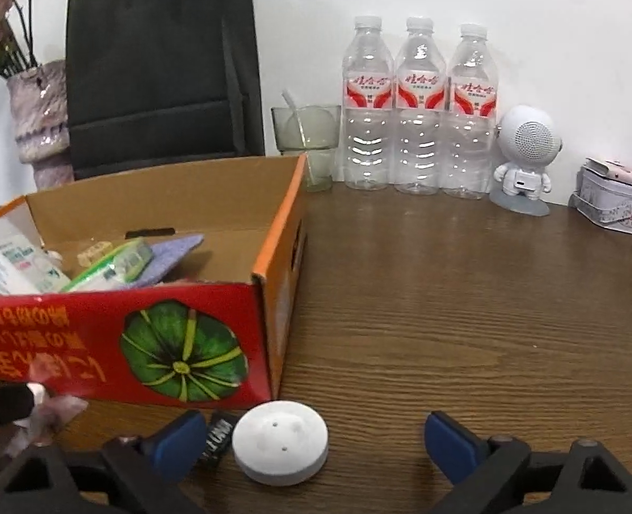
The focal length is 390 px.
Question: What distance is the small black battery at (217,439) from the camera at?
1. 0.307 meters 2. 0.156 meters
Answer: 2

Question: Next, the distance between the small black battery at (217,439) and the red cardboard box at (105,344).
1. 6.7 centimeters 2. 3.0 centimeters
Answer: 1

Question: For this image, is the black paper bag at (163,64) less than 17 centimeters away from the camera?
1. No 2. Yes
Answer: 1

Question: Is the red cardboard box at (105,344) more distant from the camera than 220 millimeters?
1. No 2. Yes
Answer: 1

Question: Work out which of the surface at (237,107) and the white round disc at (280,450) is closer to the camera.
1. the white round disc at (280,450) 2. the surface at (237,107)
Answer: 1

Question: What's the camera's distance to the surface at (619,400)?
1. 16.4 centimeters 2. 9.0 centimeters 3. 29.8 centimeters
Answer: 1

